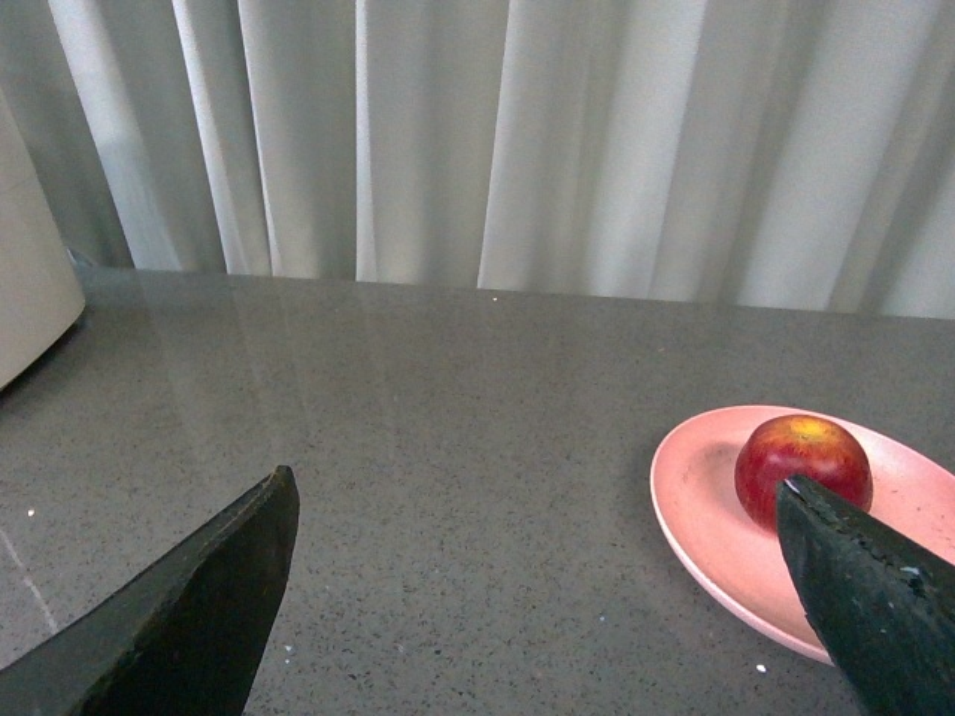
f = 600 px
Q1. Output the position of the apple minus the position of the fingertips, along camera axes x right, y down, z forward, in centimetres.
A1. (19.9, 2.9, 26.7)

